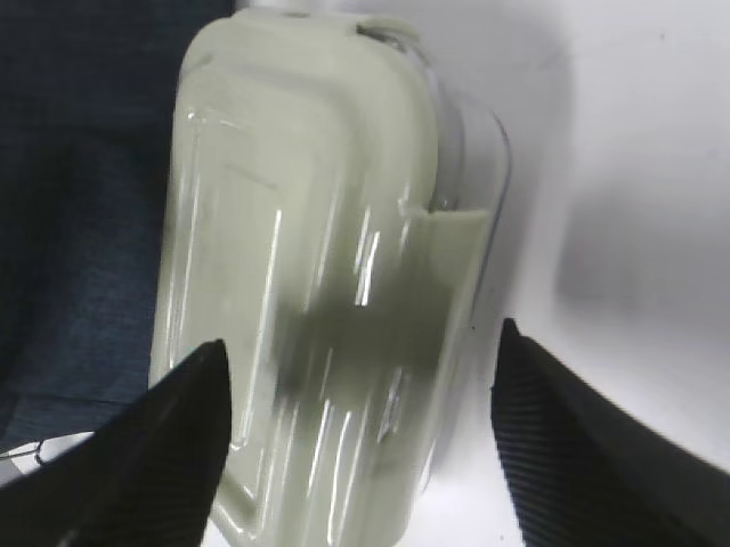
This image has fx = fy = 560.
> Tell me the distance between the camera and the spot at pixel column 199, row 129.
151 mm
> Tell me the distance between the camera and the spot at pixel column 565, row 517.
86 mm
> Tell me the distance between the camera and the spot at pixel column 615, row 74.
128 mm
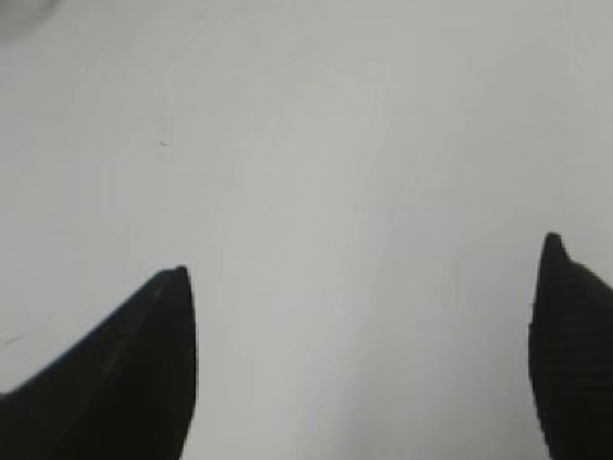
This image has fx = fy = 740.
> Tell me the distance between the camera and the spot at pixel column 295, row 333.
366 mm
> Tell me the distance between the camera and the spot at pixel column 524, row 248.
377 mm
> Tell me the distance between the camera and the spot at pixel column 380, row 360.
356 mm
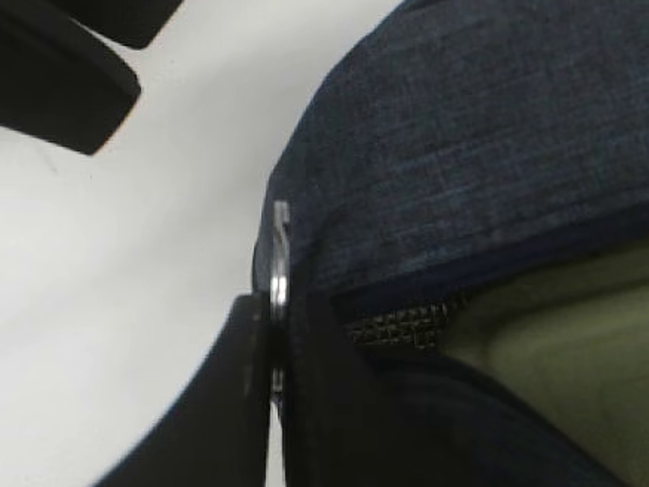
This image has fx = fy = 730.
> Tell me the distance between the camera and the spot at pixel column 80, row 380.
316 mm
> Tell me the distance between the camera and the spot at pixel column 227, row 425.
81 mm
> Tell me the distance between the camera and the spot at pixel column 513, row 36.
148 mm
